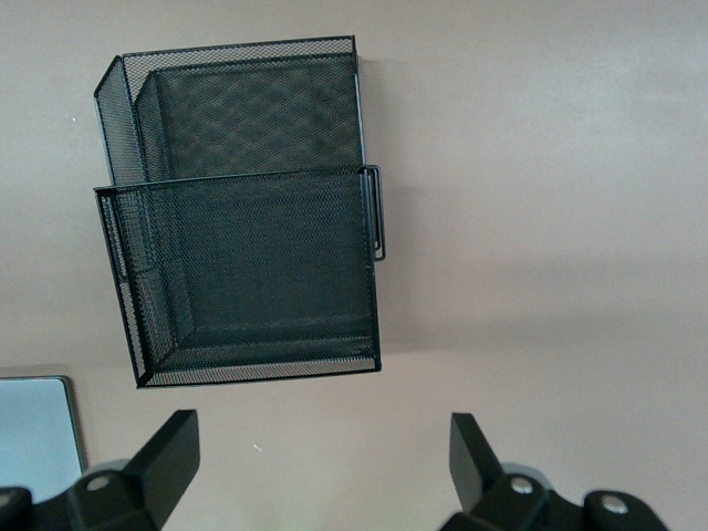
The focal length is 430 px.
1. Which is closer to the camera if you compare the surface at (482, 443) and the surface at (20, 122)?
The surface at (482, 443)
2. Of the surface at (543, 27) and the surface at (498, 424), which one is farther from the camera?
The surface at (498, 424)
3. How far from the camera would you say the surface at (308, 263) is?
0.538 meters
